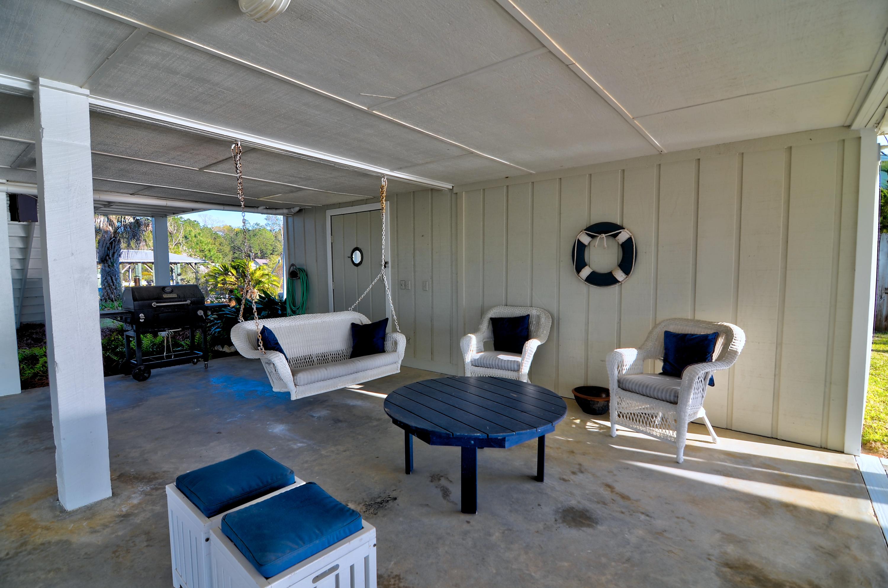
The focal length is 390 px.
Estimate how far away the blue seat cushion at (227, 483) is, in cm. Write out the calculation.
Edge pixels: (188, 500), (279, 462)
Physical size ≈ 42.3 cm
Apparent size = √((279 − 188)² + (500 − 462)²) = 99 px
Depth = focal length × physical size / apparent size = 390 × 42.3 / 99 = 166.6 cm
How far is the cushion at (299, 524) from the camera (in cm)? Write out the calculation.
Edge pixels: (220, 529), (362, 526)
Physical size ≈ 50.5 cm
Apparent size = √((362 − 220)² + (529 − 526)²) = 142 px
Depth = focal length × physical size / apparent size = 390 × 50.5 / 142 = 138.7 cm
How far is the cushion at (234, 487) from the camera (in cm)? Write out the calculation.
Edge pixels: (175, 486), (294, 475)
Physical size ≈ 51.2 cm
Apparent size = √((294 − 175)² + (486 − 475)²) = 120 px
Depth = focal length × physical size / apparent size = 390 × 51.2 / 120 = 166.4 cm
